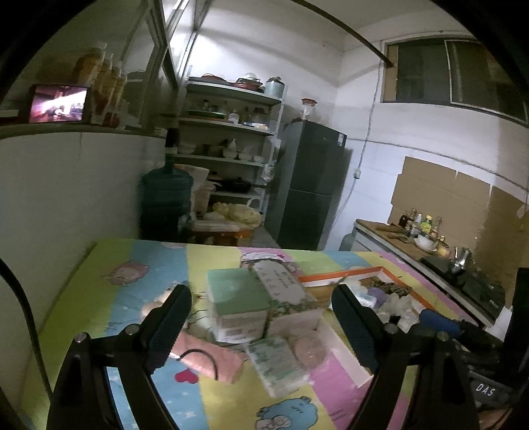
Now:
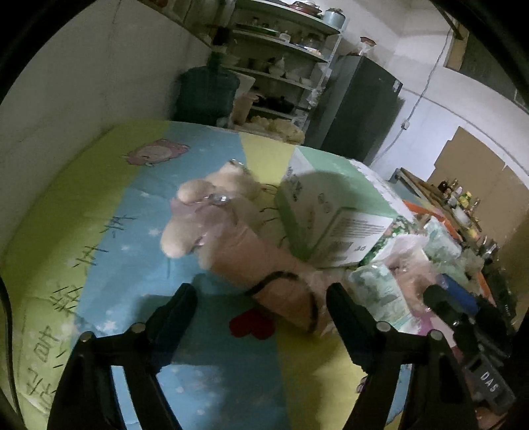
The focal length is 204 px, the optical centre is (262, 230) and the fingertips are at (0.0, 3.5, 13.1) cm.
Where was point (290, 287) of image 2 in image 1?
[199, 357]
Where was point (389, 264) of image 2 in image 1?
[283, 335]
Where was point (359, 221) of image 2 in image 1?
[236, 318]
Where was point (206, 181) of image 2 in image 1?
[157, 299]
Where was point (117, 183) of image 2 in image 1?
[106, 300]
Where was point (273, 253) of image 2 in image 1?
[189, 340]
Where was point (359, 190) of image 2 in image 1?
[237, 298]
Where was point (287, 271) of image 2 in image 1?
[197, 349]
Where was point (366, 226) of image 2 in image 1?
[244, 319]
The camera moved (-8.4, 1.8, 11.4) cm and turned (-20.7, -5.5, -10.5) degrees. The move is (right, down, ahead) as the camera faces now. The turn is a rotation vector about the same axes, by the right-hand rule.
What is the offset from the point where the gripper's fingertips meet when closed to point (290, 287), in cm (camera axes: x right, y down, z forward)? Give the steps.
Match in image 1: (199, 357)
Lens distortion: too large to triangulate
Depth: about 11.1 cm
Right of the camera = (x - centre x) * depth / focal length = (290 - 262) * 11.1 / 204 = 1.5 cm
Down from the camera = (y - centre y) * depth / focal length = (287 - 230) * 11.1 / 204 = 3.1 cm
Offset = (right, down, depth) - fingertips = (1.5, 3.1, 11.1) - (0.0, 3.5, 13.1) = (1.5, -0.4, -2.0) cm
Would closing now pinch that exact spot? yes
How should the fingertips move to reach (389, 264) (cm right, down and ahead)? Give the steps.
Match in image 1: (283, 335)
Lens distortion: too large to triangulate
Depth: about 15.8 cm
Right of the camera: about 11.6 cm
Down from the camera: about 3.1 cm
Offset = (right, down, depth) - fingertips = (11.6, 3.1, 15.8) - (0.0, 3.5, 13.1) = (11.6, -0.4, 2.7) cm
Would closing now pinch that exact spot? no
